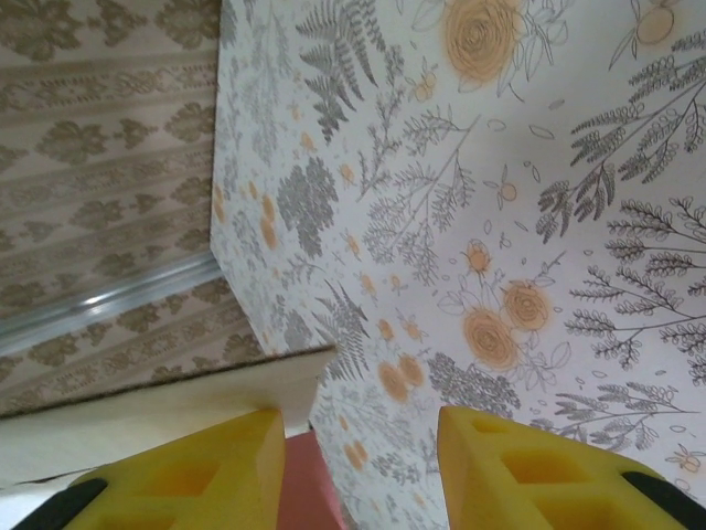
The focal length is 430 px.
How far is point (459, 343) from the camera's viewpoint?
0.972 feet

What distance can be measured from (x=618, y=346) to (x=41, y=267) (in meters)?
0.724

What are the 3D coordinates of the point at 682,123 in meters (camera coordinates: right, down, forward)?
(0.116, -0.050, 0.151)

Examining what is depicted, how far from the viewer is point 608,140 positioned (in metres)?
0.173

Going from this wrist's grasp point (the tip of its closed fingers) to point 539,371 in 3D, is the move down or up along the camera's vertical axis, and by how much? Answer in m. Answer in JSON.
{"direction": "down", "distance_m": 0.026}

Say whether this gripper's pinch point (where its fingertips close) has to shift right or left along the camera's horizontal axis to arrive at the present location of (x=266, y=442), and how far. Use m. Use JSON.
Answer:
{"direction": "left", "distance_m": 0.017}

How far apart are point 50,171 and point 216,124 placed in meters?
0.198

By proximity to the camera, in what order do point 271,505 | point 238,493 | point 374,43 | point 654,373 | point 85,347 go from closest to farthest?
1. point 238,493
2. point 271,505
3. point 654,373
4. point 374,43
5. point 85,347

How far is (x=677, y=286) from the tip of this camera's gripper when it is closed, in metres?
0.152

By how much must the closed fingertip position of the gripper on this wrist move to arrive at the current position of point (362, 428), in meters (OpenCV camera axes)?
(0.006, 0.153, 0.402)

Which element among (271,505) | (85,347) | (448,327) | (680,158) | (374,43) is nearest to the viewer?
(271,505)

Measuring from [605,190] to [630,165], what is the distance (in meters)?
0.014

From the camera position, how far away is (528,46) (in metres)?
0.186

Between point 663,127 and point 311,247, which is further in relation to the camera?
point 311,247

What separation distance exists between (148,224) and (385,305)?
481mm

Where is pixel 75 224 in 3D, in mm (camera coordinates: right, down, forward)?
(-387, -55, 589)

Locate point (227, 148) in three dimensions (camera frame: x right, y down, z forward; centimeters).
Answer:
(-16.1, -14.5, 53.9)

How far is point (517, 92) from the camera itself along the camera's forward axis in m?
0.198

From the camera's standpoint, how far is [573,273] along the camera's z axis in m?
0.207

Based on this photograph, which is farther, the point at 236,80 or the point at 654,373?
the point at 236,80

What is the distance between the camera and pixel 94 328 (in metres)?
0.744

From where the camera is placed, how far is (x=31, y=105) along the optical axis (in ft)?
1.374

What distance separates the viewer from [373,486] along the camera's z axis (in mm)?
531

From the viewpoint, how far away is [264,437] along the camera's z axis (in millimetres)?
77

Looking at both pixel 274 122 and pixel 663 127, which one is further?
pixel 274 122

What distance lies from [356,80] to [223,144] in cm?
30.8

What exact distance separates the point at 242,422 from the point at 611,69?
17.9cm
